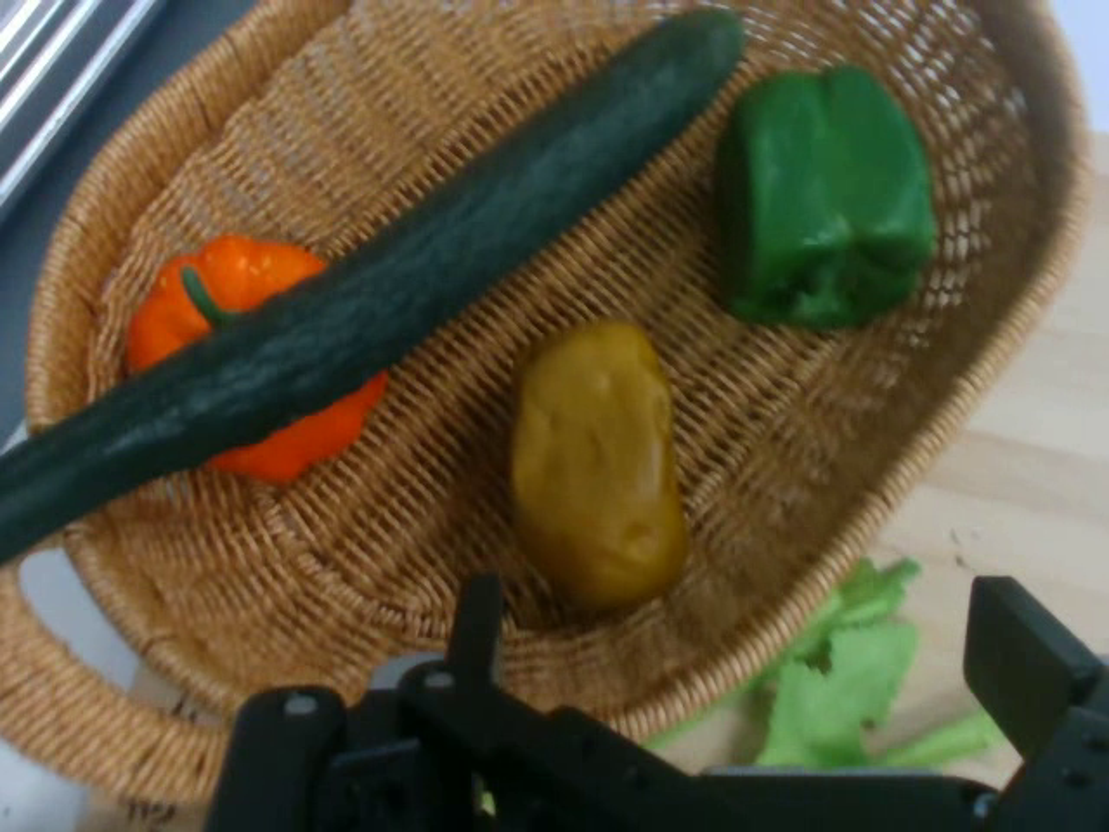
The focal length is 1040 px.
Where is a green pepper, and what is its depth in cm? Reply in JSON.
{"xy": [825, 193], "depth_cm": 33.3}
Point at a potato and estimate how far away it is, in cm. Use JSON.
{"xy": [600, 461], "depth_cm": 31.6}
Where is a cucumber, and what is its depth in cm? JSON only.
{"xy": [432, 259], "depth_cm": 31.9}
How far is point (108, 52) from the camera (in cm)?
55.4
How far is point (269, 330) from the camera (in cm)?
28.8
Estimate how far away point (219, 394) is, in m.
0.275
